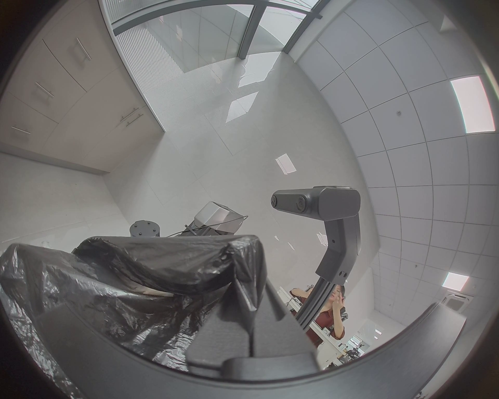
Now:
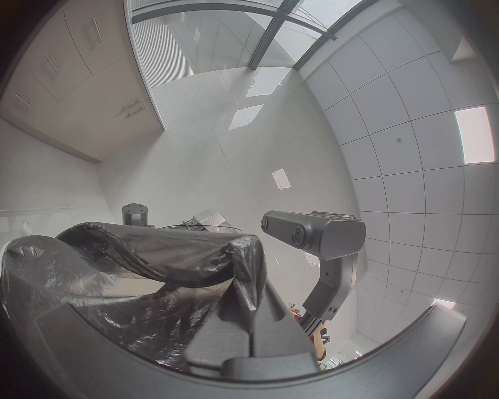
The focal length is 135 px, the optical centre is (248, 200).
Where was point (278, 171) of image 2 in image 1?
[282, 156]
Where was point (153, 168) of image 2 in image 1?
[160, 170]
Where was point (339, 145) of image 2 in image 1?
[339, 123]
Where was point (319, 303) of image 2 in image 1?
[330, 268]
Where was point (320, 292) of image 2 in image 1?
[329, 258]
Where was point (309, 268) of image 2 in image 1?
[322, 249]
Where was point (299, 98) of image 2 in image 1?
[293, 80]
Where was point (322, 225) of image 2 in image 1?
[318, 192]
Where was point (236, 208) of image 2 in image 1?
[245, 197]
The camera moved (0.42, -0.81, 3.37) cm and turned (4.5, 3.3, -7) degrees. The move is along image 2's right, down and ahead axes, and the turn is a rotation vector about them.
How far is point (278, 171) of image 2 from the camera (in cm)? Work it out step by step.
In image 1: (282, 156)
Lens distortion: small
With the camera's turn undone = (282, 156) rotated by (-4.5, -3.3, 7) degrees = (278, 172)
Shift in y = 172 − 171 = 1 px, too small to triangulate
Depth ≈ 140.2 cm
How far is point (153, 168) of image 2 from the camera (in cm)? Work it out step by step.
In image 1: (160, 170)
Lens distortion: too large to triangulate
Depth ≈ 100.9 cm
